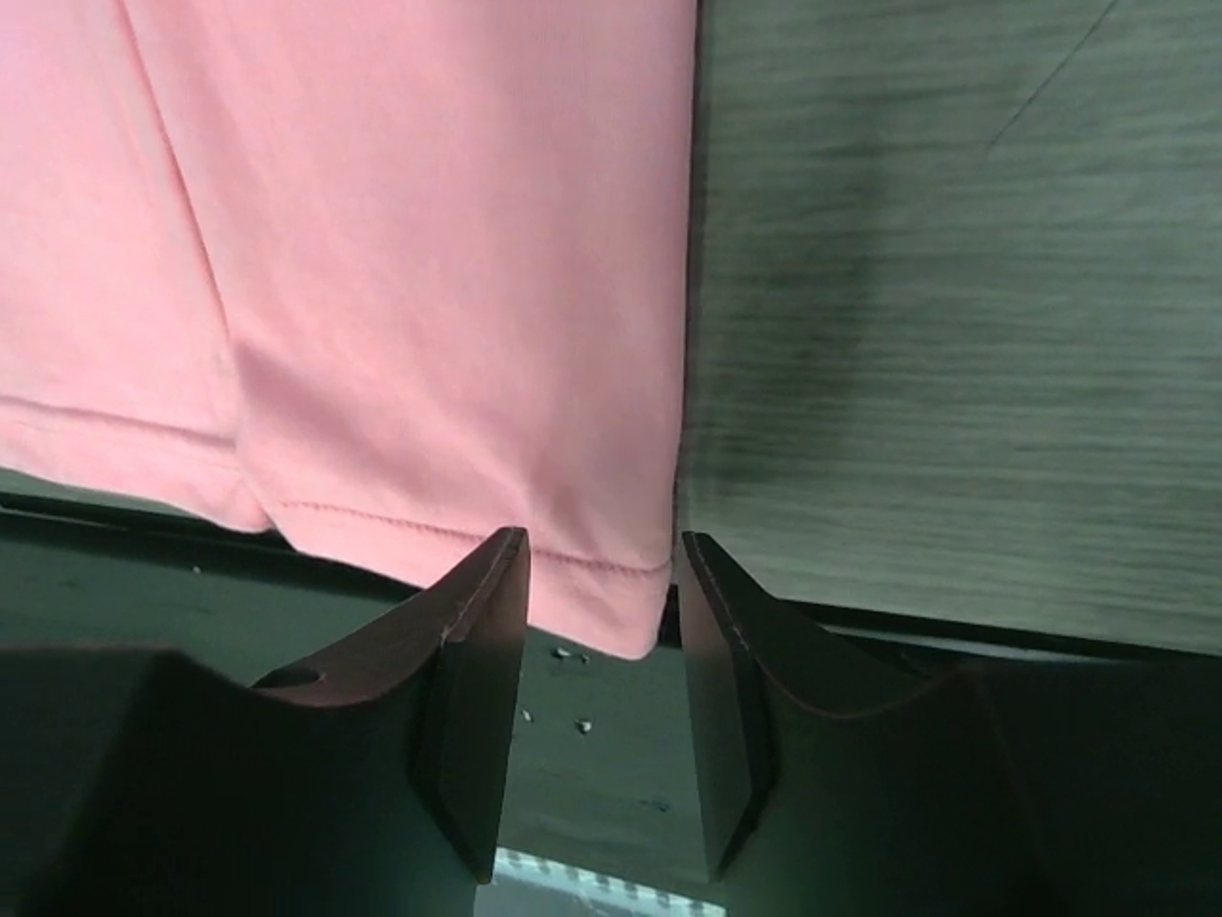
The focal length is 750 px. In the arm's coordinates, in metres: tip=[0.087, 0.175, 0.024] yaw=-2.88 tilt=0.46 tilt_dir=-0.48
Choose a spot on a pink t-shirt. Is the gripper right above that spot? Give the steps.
Pink t-shirt: at (340, 258)
Spot straight below the gripper: (614, 523)
Error right in the image: about -0.060 m
Error up in the image: about 0.048 m
Image right, in the arm's axes = (cos(yaw), sin(yaw)) = (cos(-2.88), sin(-2.88)) = (-0.966, -0.259)
Image up, in the arm's axes = (-sin(yaw), cos(yaw)) = (0.259, -0.966)
Move = error right * image right + error up * image up = -0.060 * (-0.966, -0.259) + 0.048 * (0.259, -0.966) = (0.070, -0.031) m
Goal = tip + move = (0.087, 0.175) + (0.070, -0.031) = (0.157, 0.144) m
Length of the move = sqrt(0.070^2 + (-0.031)^2) = 0.077 m
Lined up (within 0.02 m)? 0.077 >= 0.02, so no
